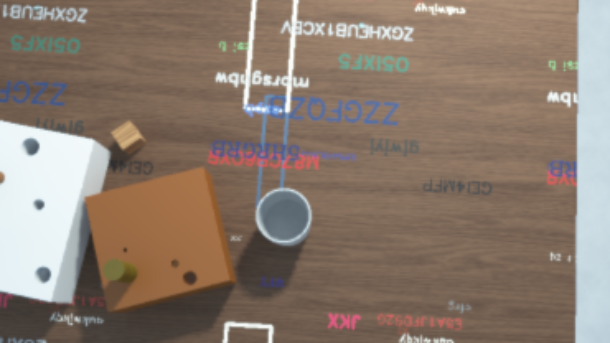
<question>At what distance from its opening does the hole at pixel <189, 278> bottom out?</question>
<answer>0.4 inches.</answer>
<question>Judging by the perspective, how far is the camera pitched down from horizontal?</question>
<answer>77 deg.</answer>
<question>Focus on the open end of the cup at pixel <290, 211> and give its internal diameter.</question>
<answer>2.0 inches.</answer>
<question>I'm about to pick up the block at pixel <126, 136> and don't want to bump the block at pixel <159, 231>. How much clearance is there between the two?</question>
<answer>1.8 inches.</answer>
